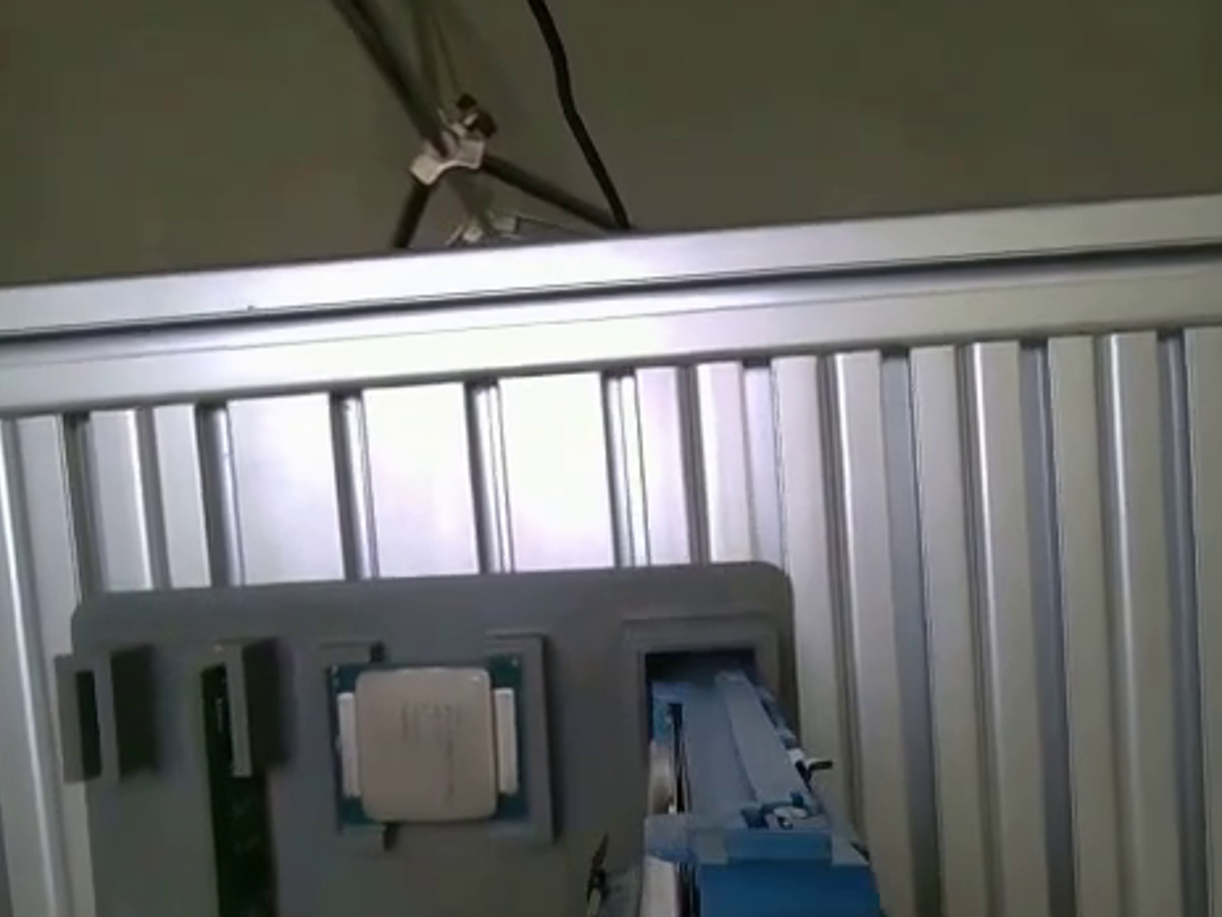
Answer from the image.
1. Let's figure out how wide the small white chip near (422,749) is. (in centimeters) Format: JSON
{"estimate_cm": 4.1}
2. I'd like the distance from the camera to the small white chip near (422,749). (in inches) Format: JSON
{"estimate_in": 11.1}
